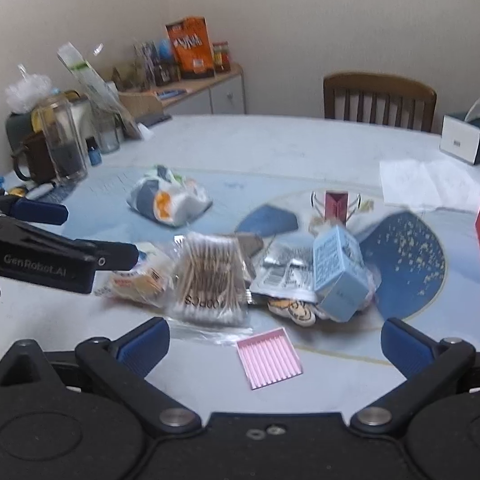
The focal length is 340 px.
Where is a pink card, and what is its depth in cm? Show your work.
Pixel: (268, 357)
Edges: (242, 367), (294, 348)
Size in pixels = √((294 - 242)² + (367 - 348)²) = 55 px
Physical size ≈ 4.4 cm
Distance = focal length × physical size / size in pixels = 340 × 4.4 / 55 = 27.2 cm
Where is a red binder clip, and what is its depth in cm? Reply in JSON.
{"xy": [336, 205], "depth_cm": 34.6}
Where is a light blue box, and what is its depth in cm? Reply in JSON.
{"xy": [337, 273], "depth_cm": 24.6}
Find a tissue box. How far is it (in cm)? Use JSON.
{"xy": [472, 138], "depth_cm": 51.2}
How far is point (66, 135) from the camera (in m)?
0.511
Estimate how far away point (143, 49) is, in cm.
109.3
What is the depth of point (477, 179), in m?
0.491
